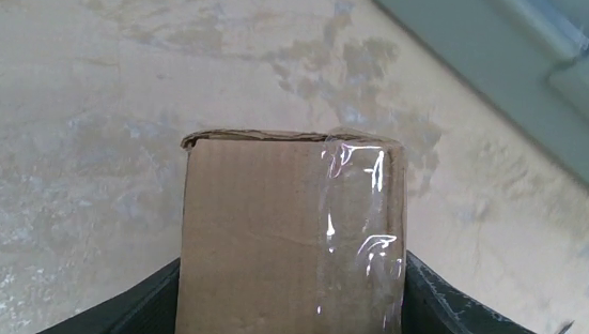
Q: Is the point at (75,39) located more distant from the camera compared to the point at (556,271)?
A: no
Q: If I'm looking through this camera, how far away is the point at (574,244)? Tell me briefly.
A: 43.6 cm, roughly.
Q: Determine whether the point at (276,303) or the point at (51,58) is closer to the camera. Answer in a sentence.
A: The point at (276,303) sits closer.
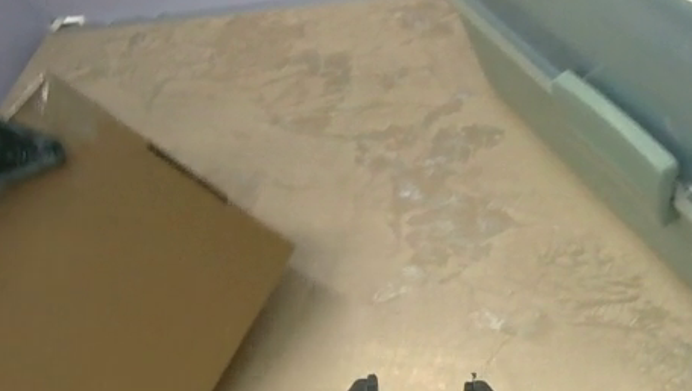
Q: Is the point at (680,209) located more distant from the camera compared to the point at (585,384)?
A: no
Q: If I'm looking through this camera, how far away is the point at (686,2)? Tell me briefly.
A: 25.5 cm, roughly.
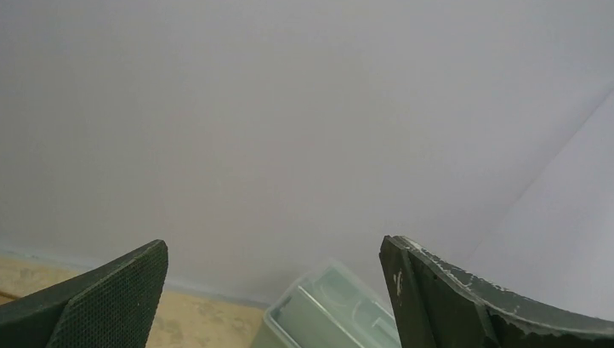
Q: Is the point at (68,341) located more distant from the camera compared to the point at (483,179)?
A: no
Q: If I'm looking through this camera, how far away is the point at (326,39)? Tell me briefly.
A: 64.7 cm, roughly.
